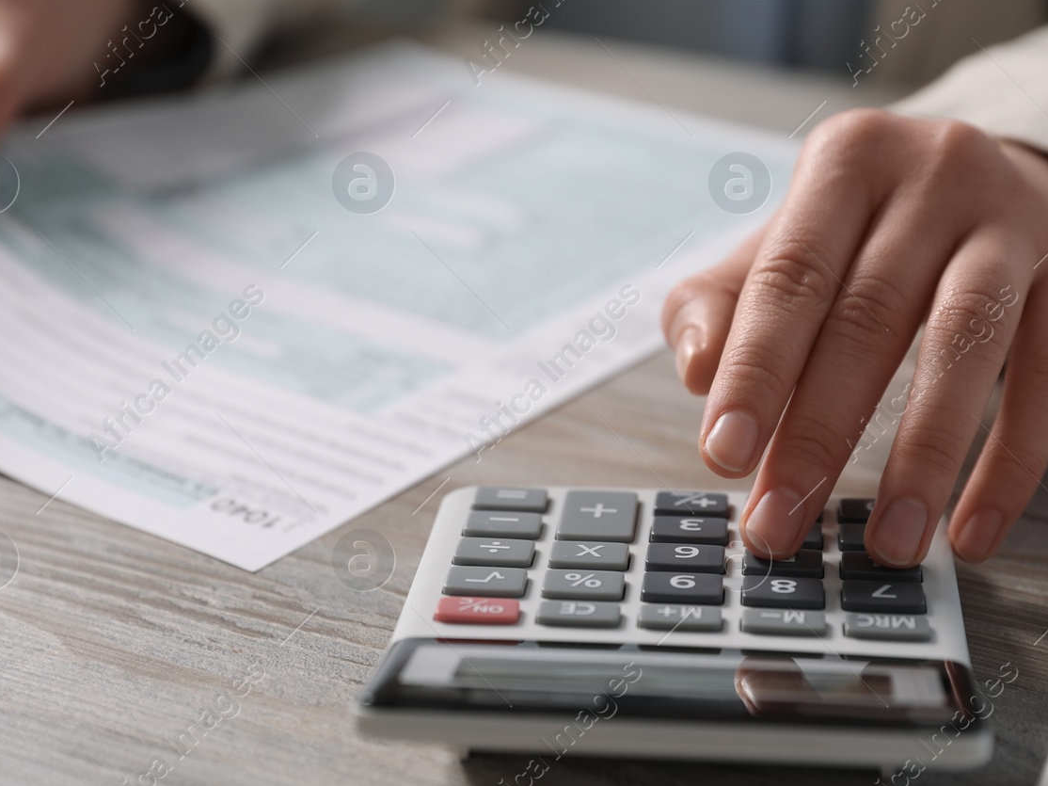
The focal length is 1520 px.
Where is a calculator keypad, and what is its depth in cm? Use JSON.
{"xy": [669, 569], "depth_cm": 29.4}
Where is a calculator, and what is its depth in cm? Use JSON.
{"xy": [670, 637], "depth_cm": 27.4}
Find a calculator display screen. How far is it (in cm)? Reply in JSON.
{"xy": [670, 685], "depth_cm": 25.9}
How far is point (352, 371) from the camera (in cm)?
40.0
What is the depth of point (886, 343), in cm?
33.5
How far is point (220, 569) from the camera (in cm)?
32.0
